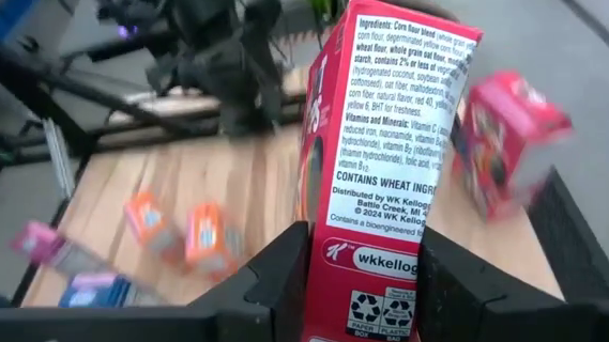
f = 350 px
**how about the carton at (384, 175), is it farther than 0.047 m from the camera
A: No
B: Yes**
B

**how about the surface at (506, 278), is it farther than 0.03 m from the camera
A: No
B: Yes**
B

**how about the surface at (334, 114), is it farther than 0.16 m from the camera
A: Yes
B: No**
B

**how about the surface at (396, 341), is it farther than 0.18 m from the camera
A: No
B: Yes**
A

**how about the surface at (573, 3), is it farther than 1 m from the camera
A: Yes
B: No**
A

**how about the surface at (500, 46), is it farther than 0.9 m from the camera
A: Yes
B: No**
A

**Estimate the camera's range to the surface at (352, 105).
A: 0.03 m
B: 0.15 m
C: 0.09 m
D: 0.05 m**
C

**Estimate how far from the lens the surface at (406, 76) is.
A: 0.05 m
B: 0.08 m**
B

